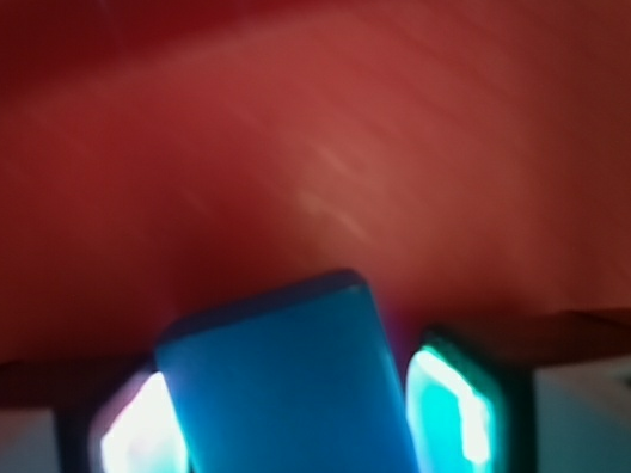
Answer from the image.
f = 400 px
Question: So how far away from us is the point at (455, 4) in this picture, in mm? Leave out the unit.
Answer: 64

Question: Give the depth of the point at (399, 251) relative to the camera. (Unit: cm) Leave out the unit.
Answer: 6.6

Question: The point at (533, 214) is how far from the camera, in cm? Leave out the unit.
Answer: 7.0

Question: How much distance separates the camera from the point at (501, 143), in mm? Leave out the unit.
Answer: 68

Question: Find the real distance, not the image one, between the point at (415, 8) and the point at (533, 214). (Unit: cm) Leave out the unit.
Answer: 4.0

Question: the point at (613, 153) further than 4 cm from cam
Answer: yes

